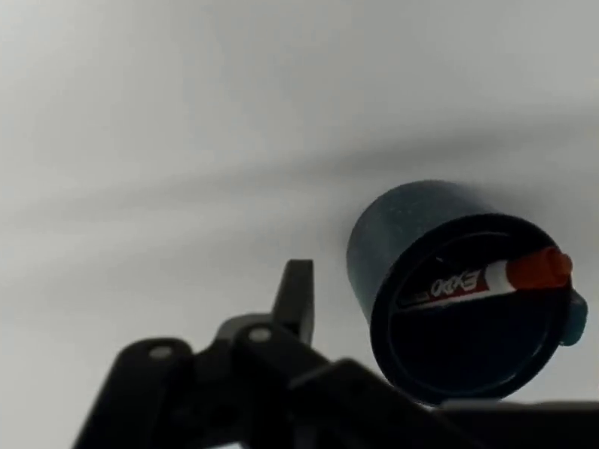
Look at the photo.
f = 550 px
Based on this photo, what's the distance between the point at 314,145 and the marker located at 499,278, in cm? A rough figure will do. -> 13 cm.
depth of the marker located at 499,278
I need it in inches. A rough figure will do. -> 10 in.
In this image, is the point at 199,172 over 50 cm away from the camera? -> No.
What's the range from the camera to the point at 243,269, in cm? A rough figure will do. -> 34 cm.
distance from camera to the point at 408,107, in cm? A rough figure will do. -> 32 cm.
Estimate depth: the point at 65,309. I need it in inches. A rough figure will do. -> 13 in.
